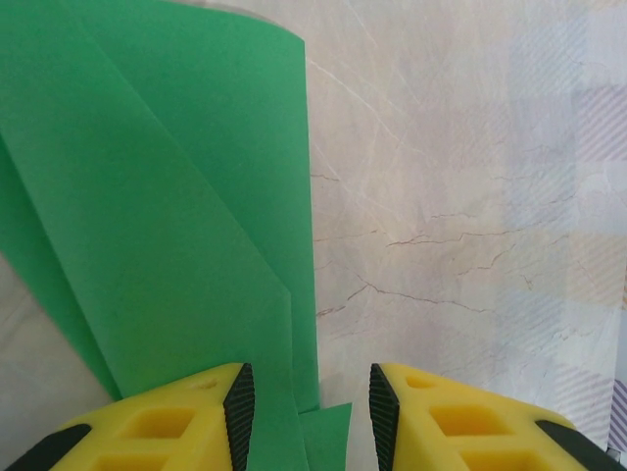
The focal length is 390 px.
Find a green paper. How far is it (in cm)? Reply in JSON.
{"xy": [160, 264], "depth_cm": 8.0}
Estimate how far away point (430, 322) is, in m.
0.154
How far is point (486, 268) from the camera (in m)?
0.181
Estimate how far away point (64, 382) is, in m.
0.072
